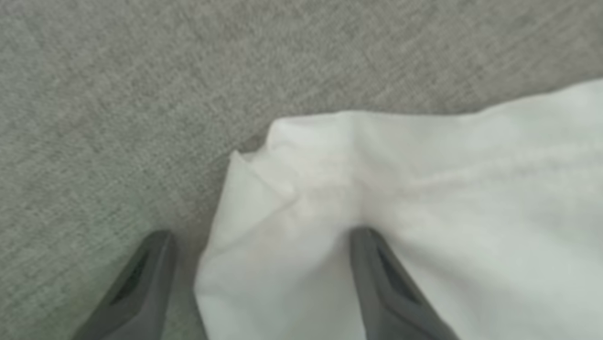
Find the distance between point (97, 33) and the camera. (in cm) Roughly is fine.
9cm
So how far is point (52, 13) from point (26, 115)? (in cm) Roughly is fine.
2cm
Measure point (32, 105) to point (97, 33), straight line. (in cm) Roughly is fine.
2cm
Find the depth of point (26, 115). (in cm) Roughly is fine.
9cm
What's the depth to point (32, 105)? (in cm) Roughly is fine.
9cm
